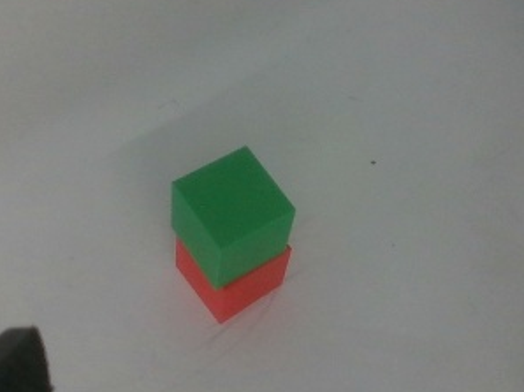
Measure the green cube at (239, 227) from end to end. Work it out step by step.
True span ≈ 6.7 cm
Endpoints: (203, 168), (261, 264)
Span in pixels = √((261 - 203)² + (264 - 168)²) = 112 px
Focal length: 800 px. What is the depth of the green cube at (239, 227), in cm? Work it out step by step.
Distance = focal length · true span / span in pixels = 800 · 6.7 / 112 = 47.9 cm
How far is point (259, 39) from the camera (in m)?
0.68
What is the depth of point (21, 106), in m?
0.60
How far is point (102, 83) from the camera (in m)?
0.63
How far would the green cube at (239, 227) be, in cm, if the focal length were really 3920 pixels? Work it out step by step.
Distance = focal length · true span / span in pixels = 3920 · 6.7 / 112 = 234.5 cm
